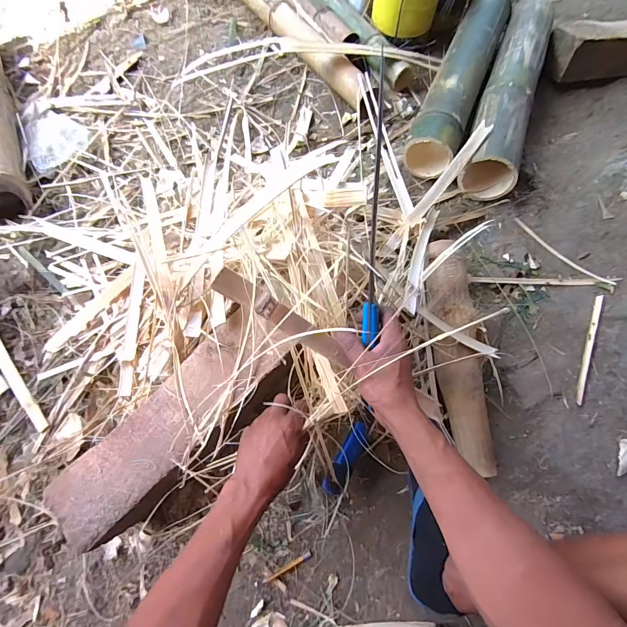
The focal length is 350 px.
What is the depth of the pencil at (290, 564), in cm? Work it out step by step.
Edge pixels: (264, 582), (311, 553)
True size across the line of sight ≈ 9.2 cm
Apparent size = √((311 − 264)² + (582 − 553)²) = 55 px
Depth = focal length × true size / apparent size = 350 × 9.2 / 55 = 58.5 cm
